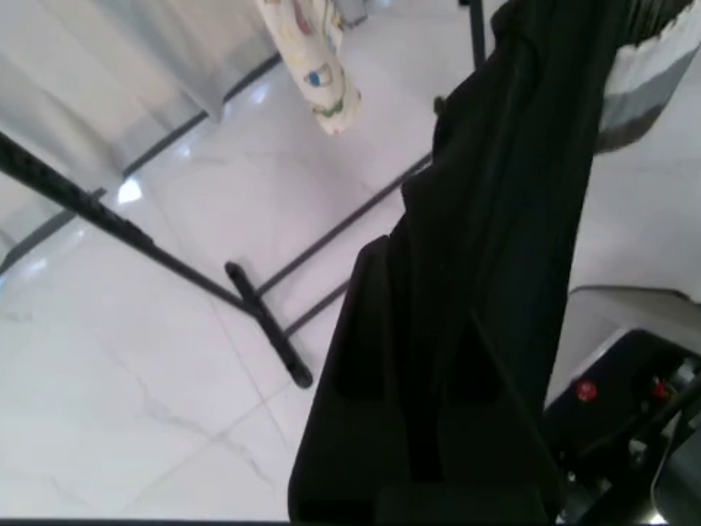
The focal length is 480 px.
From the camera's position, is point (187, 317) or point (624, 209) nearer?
point (624, 209)

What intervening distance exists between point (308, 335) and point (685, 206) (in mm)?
903

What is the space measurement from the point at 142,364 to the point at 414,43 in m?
1.215

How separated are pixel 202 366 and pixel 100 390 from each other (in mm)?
302

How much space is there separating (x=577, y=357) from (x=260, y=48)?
1.301m

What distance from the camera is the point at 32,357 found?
1362mm

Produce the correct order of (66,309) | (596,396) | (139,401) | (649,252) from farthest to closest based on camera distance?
1. (66,309)
2. (139,401)
3. (649,252)
4. (596,396)

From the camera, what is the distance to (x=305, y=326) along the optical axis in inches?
46.06

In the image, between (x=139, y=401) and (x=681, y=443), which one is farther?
(x=139, y=401)

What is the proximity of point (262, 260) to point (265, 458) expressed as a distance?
499mm

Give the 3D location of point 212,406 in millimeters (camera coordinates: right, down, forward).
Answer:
(-334, 350, 1153)

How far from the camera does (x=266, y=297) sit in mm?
1237

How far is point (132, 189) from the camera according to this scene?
60.02 inches

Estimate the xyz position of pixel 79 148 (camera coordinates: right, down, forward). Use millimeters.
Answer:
(-794, -337, 1394)

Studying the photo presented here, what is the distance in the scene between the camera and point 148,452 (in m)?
1.150

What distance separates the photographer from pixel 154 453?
114.5 centimetres

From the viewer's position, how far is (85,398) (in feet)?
4.135

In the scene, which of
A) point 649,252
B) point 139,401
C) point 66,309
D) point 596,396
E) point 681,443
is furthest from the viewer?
point 66,309

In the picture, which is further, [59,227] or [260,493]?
[59,227]

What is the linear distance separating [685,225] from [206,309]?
116.1 cm

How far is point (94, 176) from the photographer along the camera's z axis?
145.9cm

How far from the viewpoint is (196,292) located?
130.2cm

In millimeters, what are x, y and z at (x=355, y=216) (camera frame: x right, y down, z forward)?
(15, -120, 1251)
